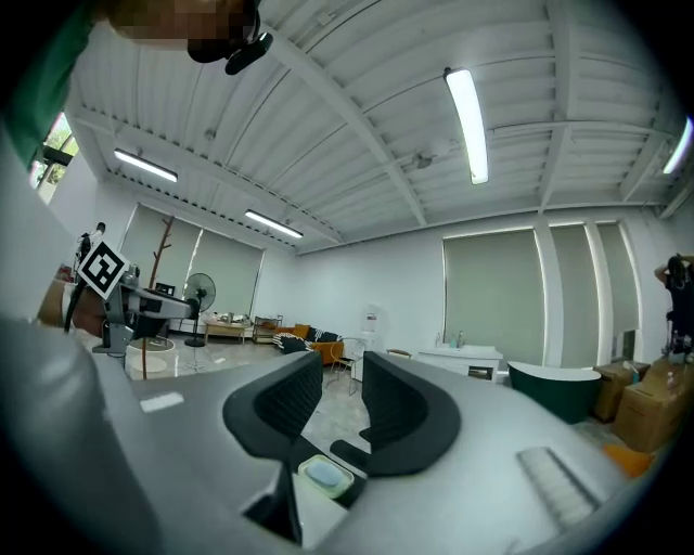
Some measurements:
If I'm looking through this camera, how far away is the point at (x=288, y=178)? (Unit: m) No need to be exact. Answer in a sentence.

The camera is 2.0 m from the point at (x=288, y=178).

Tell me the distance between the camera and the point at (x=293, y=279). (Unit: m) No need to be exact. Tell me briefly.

4.6 m or so.

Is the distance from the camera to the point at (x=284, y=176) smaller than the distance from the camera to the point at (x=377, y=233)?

Yep

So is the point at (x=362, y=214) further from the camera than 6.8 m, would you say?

Nope

